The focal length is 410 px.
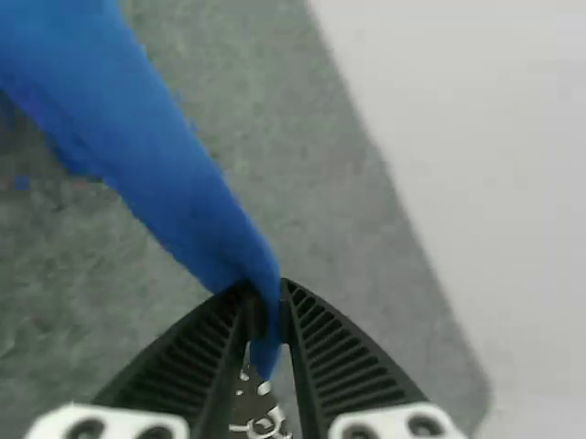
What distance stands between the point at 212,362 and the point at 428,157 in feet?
1.32

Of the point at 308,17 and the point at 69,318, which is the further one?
the point at 308,17

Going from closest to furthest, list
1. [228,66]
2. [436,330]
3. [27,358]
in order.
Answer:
[27,358] → [228,66] → [436,330]

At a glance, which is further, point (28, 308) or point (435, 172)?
point (435, 172)

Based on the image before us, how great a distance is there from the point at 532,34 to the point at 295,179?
234 millimetres

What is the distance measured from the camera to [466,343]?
0.60 m

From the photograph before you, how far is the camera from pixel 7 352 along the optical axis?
0.25 meters

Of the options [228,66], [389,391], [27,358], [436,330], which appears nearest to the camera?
[389,391]

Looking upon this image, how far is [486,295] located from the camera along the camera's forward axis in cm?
51.7

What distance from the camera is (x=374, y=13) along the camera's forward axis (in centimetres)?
39.6

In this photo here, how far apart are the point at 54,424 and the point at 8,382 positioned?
0.762 feet

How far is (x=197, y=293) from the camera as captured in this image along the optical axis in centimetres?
33.2

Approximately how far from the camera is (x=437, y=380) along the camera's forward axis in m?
0.55

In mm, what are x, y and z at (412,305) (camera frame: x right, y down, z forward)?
(141, 110, 528)

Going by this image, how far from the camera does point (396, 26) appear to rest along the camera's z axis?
391 millimetres

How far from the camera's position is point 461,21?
35.6 centimetres

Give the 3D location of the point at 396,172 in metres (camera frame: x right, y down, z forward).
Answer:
(0.112, -0.056, 0.485)

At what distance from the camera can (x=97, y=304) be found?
11.16 inches

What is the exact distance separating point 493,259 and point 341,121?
237mm

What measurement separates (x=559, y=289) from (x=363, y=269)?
21.6 centimetres

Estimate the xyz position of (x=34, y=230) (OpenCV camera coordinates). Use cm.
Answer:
(-16.9, 0.6, 26.2)

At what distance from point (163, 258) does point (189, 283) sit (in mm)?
29

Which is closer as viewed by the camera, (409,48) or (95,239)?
(95,239)
